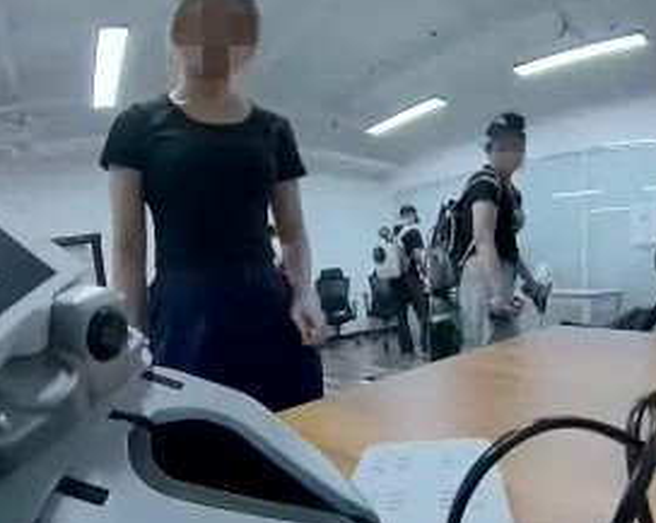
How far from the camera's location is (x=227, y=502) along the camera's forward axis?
0.094m

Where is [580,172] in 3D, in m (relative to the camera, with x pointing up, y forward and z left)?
(1.218, 3.647, -2.695)

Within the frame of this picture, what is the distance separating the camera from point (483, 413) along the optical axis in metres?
0.318

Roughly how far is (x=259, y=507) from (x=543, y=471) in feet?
0.676

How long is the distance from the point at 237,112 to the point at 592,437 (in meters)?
0.889

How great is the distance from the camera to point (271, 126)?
0.893m

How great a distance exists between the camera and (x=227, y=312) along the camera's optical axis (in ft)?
2.522

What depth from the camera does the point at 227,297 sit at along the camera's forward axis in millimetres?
777

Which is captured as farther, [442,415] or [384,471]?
[442,415]

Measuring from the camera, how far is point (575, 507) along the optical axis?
142mm

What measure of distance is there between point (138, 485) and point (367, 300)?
5.667m

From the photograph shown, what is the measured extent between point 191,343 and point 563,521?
73.3cm

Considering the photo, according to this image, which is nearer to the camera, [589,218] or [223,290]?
[223,290]

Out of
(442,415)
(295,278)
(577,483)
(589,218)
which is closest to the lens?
(577,483)

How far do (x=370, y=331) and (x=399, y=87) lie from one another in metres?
3.435

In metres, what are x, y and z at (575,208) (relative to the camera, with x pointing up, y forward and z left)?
(0.788, 3.643, -2.671)

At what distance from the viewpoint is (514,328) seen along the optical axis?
1.384m

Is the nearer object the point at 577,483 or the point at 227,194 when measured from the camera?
the point at 577,483

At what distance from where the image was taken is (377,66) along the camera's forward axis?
4692mm

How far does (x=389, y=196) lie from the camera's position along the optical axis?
19.800 ft

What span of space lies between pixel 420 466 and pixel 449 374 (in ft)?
1.041

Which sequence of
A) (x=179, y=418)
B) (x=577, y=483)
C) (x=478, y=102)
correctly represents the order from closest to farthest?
(x=179, y=418) < (x=577, y=483) < (x=478, y=102)

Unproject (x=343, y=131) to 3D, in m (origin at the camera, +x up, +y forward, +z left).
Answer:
(1.914, 5.713, -0.171)
